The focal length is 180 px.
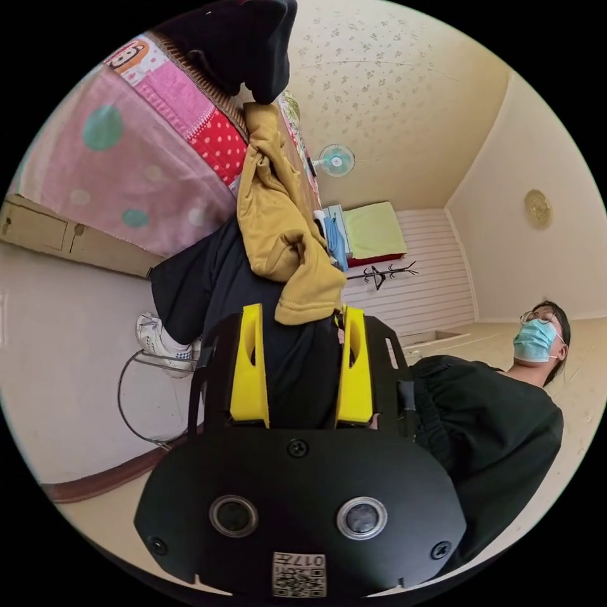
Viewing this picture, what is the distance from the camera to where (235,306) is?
10.67 inches

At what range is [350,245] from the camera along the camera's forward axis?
9.391 feet

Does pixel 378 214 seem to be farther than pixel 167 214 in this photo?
Yes

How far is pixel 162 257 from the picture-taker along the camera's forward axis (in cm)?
43.9

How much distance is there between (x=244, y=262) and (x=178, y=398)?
859 millimetres

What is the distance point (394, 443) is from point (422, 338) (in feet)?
11.11

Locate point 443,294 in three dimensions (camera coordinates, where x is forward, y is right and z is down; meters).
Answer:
(2.799, 2.545, -0.285)

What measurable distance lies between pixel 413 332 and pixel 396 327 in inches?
15.87

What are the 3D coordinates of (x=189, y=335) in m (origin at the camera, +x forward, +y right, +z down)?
(0.474, -0.362, 0.079)

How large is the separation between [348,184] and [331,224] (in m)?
1.89

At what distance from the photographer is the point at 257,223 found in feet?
0.96

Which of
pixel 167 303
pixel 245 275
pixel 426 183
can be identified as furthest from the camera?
pixel 426 183

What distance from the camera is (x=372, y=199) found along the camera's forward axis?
2734mm

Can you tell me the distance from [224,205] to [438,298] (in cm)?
361.2

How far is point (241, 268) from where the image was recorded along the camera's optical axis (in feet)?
0.94

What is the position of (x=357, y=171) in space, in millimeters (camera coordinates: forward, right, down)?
(2108, 723, -2015)

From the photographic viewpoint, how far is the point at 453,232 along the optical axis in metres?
2.75

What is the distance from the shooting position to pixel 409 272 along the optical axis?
9.659 feet

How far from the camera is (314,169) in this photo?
5.919 feet

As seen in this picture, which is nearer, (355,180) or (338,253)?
(338,253)

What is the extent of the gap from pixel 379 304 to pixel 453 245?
2069 millimetres

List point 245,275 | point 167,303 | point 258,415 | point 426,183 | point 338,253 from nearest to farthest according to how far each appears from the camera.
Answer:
point 258,415
point 245,275
point 167,303
point 338,253
point 426,183
